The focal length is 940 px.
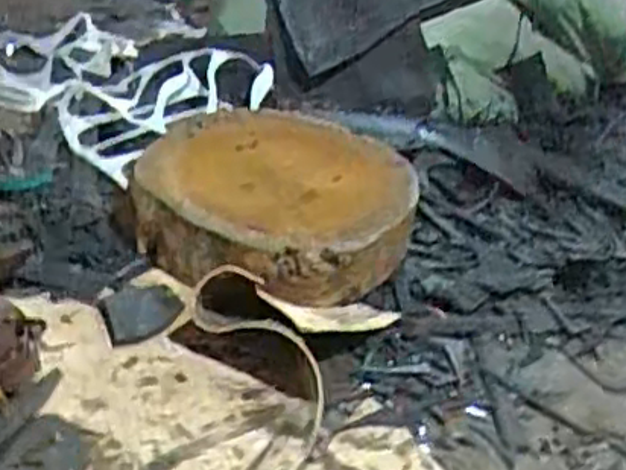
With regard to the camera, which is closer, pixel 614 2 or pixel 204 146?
pixel 204 146

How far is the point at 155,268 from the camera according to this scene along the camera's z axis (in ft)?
3.637

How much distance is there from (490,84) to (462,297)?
51.7 centimetres

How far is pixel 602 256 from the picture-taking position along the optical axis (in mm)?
1261

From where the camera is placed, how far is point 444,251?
122.8 cm

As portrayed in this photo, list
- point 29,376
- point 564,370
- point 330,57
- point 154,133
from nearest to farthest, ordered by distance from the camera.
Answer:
point 29,376, point 564,370, point 154,133, point 330,57

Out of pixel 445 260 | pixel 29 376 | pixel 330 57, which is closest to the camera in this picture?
pixel 29 376

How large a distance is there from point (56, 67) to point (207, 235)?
0.784m

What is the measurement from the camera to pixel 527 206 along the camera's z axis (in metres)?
1.350

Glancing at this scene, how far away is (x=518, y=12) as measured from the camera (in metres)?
1.560

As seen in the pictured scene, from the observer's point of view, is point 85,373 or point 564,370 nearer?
point 85,373

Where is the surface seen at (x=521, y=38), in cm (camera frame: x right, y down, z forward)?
(34.9, -32.8, 157.4)

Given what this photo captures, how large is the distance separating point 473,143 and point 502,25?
10.41 inches

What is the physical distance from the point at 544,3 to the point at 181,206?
0.788m

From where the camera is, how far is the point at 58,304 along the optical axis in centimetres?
103.0

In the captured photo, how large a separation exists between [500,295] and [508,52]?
0.568 metres

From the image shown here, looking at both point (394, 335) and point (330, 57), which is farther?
point (330, 57)

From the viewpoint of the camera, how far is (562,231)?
130.2 cm

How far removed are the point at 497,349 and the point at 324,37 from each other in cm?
66.9

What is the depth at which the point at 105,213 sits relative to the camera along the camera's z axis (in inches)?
45.43

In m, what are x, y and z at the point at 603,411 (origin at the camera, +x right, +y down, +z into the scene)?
(0.307, 0.186, 1.010)

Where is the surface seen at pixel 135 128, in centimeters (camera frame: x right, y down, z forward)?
(-26.6, -16.0, 139.1)

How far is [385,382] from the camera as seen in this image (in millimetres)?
993
